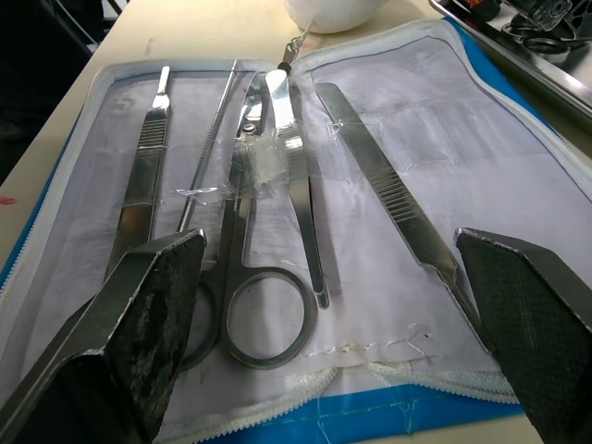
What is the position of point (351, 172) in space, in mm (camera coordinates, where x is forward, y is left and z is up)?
(125, -19, 15)

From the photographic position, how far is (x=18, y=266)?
97mm

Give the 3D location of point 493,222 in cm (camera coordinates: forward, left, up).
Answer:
(10.8, -5.9, -0.2)

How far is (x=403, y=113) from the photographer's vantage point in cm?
14.5

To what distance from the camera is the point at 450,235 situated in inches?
4.19

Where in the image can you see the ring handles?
(264, 319)

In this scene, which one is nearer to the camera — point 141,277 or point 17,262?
point 141,277

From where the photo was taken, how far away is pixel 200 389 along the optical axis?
0.085 meters

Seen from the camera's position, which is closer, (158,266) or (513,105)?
(158,266)

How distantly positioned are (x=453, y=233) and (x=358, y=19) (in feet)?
0.479

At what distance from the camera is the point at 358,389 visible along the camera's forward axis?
3.22 inches

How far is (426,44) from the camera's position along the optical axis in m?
0.179

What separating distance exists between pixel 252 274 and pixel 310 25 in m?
0.158

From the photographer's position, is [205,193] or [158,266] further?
[205,193]

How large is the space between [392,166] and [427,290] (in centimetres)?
4.7

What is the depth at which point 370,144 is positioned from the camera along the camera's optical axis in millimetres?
133

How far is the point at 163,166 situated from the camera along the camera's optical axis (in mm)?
132

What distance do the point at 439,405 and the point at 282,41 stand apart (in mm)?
201
